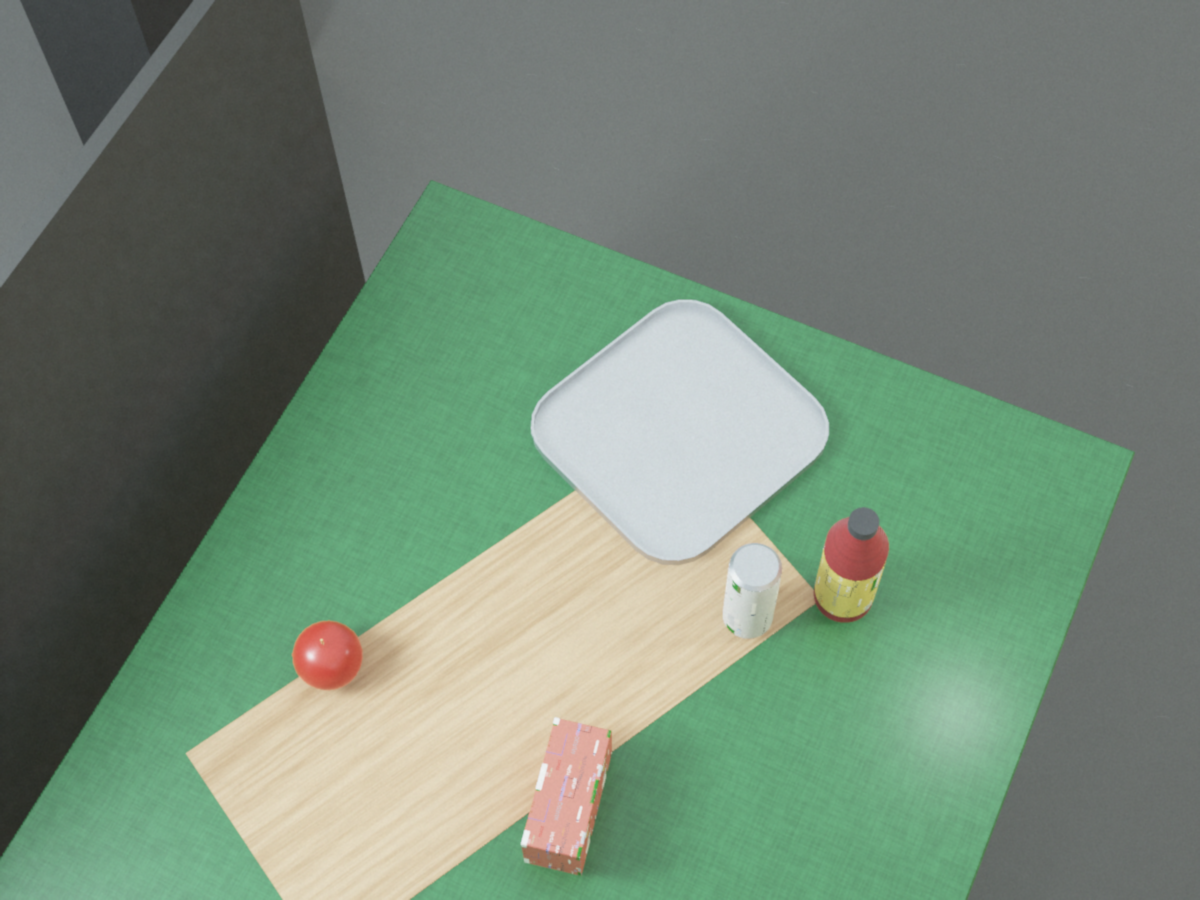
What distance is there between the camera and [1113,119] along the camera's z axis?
10.822 ft

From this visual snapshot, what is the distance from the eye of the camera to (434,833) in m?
1.770

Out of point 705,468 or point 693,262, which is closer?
point 705,468

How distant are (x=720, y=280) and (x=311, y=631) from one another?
4.952 ft

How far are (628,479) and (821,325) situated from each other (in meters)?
1.225

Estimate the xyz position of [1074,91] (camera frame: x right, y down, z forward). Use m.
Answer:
(0.897, -0.677, 3.331)

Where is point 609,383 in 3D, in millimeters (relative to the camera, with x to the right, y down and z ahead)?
(11, -76, 2007)

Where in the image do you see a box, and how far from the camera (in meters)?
(567, 796), 1.716 meters

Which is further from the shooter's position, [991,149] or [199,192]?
[991,149]

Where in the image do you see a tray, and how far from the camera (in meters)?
[679, 431], 1.977 meters

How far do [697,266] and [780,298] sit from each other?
0.161m

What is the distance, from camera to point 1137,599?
284.6 cm

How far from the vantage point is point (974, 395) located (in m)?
2.000

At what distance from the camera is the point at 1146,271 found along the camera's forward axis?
10.301 feet

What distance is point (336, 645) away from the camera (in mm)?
1796

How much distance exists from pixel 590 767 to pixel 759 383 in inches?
20.16

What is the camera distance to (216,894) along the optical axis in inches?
68.70

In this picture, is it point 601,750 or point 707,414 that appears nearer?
point 601,750

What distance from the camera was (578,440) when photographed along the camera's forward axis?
1973 mm
